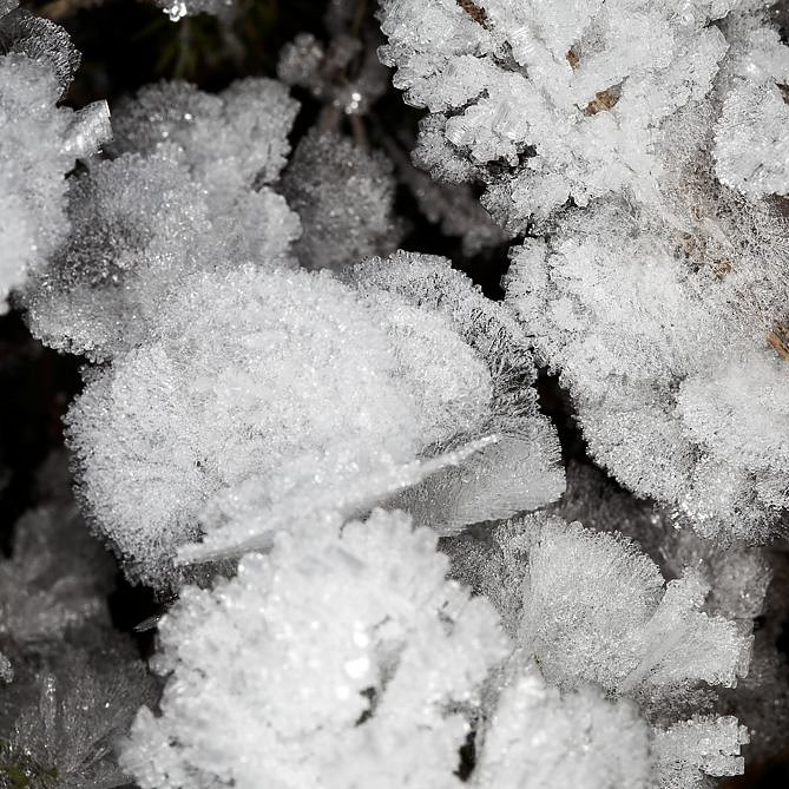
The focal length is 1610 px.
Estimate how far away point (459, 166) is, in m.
0.107
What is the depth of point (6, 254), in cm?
9.9
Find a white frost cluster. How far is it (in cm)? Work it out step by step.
Pixel: (165, 211)
Edges: (45, 340), (282, 86)
Apparent span = sqrt((282 - 45)**2 + (340 - 86)**2) = 347 px
Actual span ~ 2.4 cm
Depth = focal length * actual span / apparent span = 1610 * 2.4 / 347 = 11.1 cm
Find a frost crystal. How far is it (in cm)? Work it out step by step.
Pixel: (300, 418)
Edges: (76, 444), (528, 379)
Apparent span = sqrt((528 - 76)**2 + (444 - 379)**2) = 457 px
Actual span ~ 2.9 cm
Depth = focal length * actual span / apparent span = 1610 * 2.9 / 457 = 10.2 cm
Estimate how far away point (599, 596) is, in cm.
10.5
